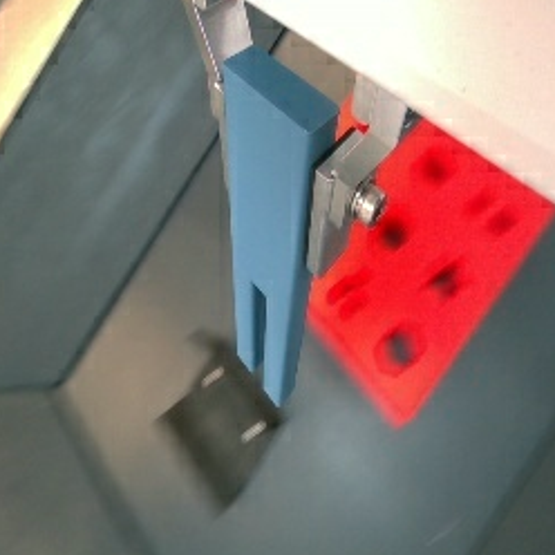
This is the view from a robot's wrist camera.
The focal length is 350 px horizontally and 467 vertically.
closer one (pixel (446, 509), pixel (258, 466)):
Pixel (446, 509)
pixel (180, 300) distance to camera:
50.0 centimeters
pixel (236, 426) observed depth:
44.0 centimeters
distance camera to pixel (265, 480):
42.6 centimeters
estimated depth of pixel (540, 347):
37.4 centimeters
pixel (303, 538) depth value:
40.3 centimeters
